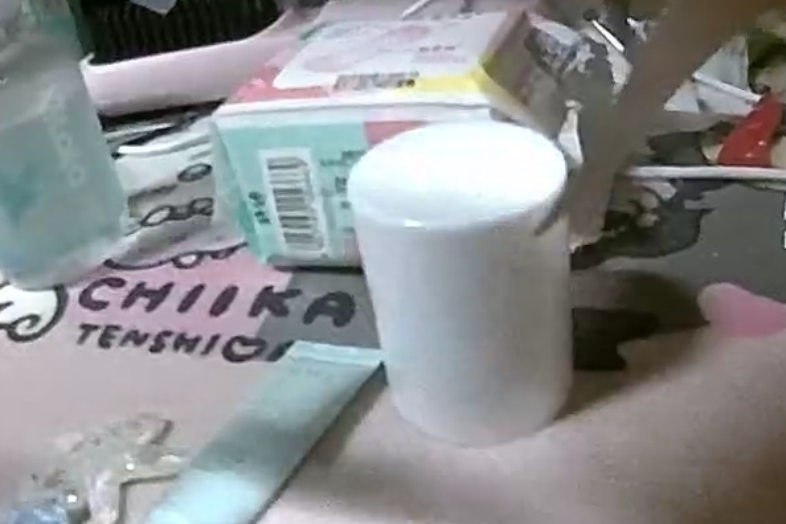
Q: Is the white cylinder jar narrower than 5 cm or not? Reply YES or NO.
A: YES
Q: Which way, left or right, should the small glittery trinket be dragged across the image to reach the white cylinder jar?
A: right
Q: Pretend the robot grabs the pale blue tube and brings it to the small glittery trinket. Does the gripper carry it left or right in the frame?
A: left
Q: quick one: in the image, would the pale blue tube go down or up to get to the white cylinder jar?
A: up
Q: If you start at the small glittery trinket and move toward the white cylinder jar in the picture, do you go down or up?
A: up
